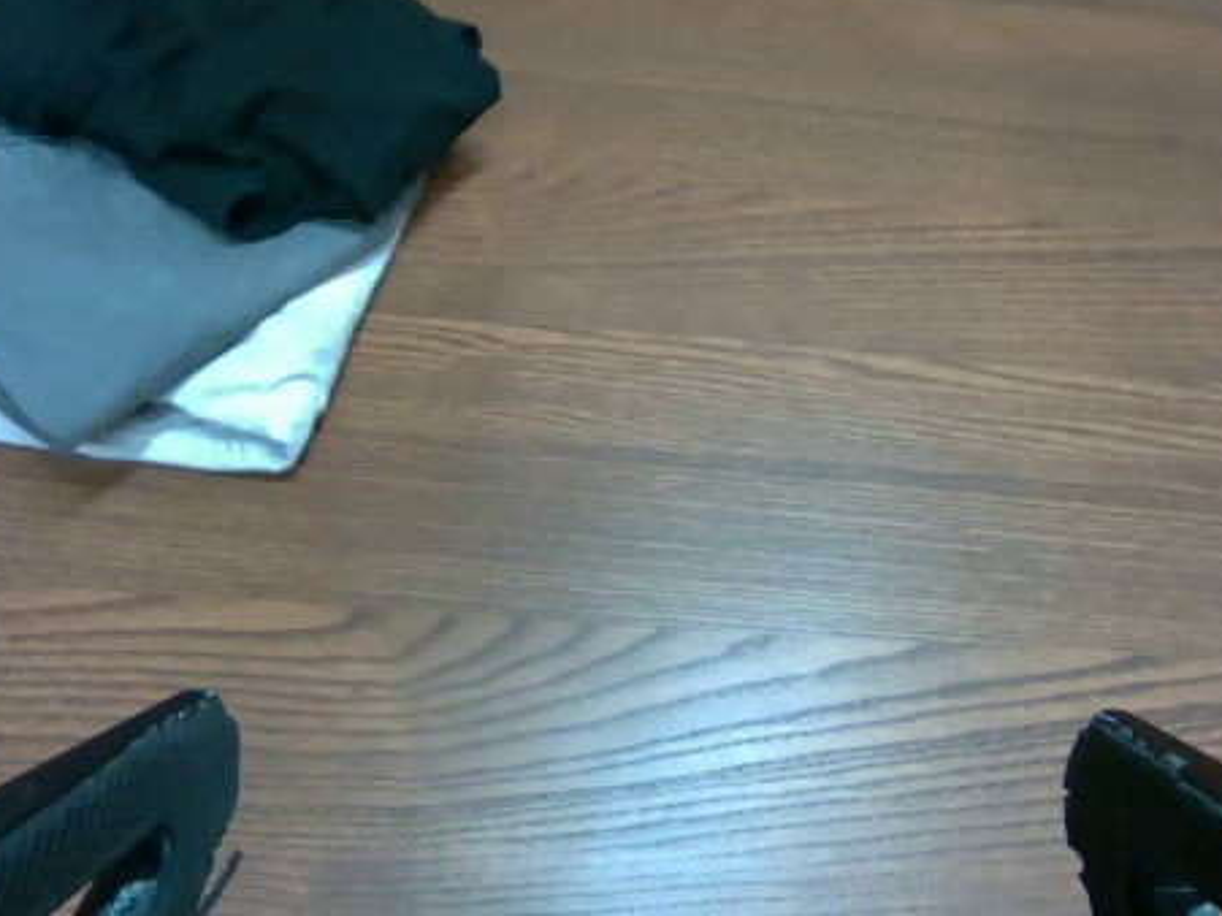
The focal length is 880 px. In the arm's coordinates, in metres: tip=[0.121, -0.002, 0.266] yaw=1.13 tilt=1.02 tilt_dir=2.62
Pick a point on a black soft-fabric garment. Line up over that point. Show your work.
Black soft-fabric garment: pixel (280, 88)
Spot straight below the gripper: (555, 906)
Offset right in the image ≈ -0.151 m
Offset up in the image ≈ 0.321 m
Image right, in the arm's axes = (cos(yaw), sin(yaw)) = (cos(1.13), sin(1.13)) = (0.427, 0.904)
Image up, in the arm's axes = (-sin(yaw), cos(yaw)) = (-0.904, 0.427)
Move = offset right × image right + offset up × image up = -0.151 × (0.427, 0.904) + 0.321 × (-0.904, 0.427) = (-0.355, 0.001) m
Goal = tip + move = (0.121, -0.002) + (-0.355, 0.001) = (-0.234, -0.001) m
Length of the move = √((-0.355)² + 0.001²) = 0.355 m
Already lined up (within 0.02 m)? 0.355 ≥ 0.02, so no
